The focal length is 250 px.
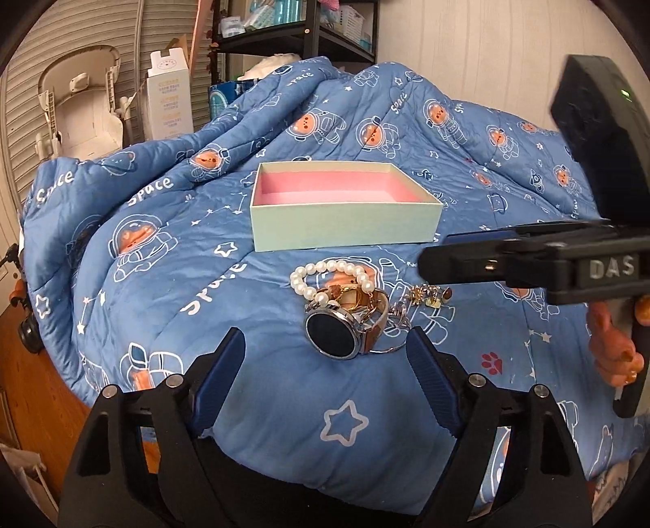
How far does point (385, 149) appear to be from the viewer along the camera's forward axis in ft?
1.547

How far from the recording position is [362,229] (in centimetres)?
24.0

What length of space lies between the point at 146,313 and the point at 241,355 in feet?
0.372

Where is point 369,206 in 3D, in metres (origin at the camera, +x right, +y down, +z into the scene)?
(0.042, -0.052, 0.225)

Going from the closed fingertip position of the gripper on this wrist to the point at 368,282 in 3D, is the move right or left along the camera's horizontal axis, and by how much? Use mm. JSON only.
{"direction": "right", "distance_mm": 32}

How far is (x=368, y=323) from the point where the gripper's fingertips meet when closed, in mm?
33

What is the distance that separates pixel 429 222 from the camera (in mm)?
249

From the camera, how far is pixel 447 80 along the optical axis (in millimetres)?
992

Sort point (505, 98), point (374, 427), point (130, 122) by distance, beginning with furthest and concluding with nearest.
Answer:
point (505, 98) → point (130, 122) → point (374, 427)

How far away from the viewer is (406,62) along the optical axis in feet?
3.384

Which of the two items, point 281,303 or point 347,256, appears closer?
point 281,303

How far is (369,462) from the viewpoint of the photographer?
98 mm

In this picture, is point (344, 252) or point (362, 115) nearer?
point (344, 252)

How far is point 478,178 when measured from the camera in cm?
48.1

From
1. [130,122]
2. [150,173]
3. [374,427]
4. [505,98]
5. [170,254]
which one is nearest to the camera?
[374,427]

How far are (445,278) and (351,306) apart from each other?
0.090 metres

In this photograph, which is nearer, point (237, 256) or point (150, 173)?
point (237, 256)

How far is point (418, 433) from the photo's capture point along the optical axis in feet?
0.348

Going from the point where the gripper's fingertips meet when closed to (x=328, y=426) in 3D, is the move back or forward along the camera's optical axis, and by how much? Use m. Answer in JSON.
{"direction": "back", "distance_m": 0.018}

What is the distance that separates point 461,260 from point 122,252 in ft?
0.979

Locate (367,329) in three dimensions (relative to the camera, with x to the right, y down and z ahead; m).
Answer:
(0.025, 0.040, 0.143)

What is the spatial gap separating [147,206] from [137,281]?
0.433 ft

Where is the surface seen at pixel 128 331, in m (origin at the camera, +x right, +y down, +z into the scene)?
(-0.155, 0.055, 0.147)

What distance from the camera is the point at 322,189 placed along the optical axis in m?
0.358

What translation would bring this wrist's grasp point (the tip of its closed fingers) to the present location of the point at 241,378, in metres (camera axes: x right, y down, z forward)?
(-0.049, 0.033, -0.001)

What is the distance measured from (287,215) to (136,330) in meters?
0.162

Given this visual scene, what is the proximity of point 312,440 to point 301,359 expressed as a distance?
51 mm
